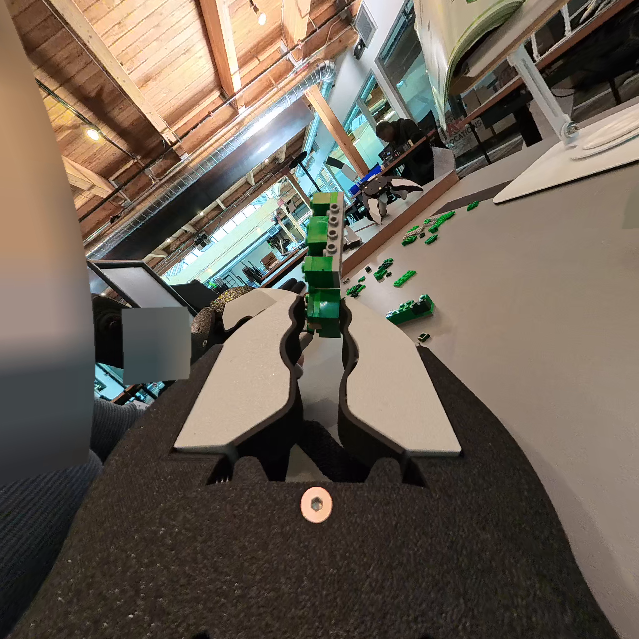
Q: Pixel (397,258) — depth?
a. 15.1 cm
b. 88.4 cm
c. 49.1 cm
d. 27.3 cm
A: c
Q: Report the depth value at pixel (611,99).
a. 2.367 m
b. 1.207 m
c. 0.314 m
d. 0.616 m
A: a
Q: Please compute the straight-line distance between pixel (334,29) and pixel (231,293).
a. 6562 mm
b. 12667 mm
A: a
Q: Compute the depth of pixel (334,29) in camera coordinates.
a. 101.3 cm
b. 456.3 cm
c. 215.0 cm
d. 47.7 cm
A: b
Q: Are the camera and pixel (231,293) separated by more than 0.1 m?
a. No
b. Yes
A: b
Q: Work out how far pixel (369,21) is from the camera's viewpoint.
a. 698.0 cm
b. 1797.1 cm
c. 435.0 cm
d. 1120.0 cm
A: c
